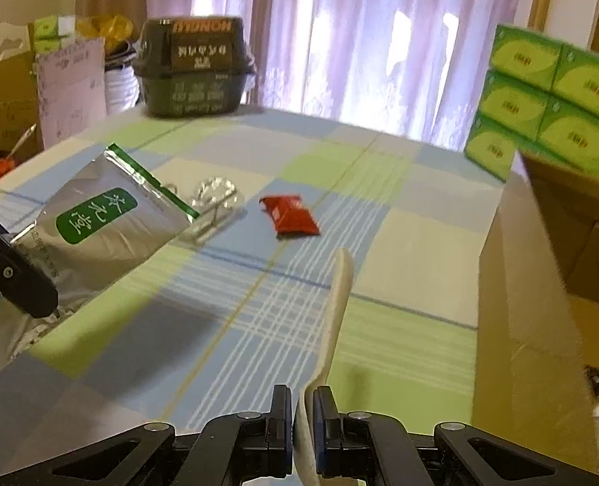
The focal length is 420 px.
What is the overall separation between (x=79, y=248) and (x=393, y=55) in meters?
1.452

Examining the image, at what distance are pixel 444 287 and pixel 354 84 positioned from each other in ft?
4.310

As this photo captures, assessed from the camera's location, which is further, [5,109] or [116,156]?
[5,109]

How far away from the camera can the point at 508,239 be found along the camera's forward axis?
0.975 feet

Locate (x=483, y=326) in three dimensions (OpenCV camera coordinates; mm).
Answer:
(145, 63, 307)

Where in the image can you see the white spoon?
(331, 315)

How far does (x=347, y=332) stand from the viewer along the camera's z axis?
1.023 ft

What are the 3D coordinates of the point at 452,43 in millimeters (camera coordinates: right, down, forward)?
(523, -710, 1302)

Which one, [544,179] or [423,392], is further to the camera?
[544,179]

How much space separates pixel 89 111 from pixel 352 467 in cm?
151.9

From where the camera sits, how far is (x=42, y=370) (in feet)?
0.799

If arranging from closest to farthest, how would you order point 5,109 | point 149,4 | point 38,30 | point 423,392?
point 423,392 < point 5,109 < point 38,30 < point 149,4

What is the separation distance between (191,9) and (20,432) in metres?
1.651

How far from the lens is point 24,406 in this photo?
8.53 inches

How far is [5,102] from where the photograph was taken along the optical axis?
100.3 cm

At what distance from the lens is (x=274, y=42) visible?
1.461m

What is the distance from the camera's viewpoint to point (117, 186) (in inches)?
9.45

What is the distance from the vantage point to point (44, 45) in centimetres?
120.3
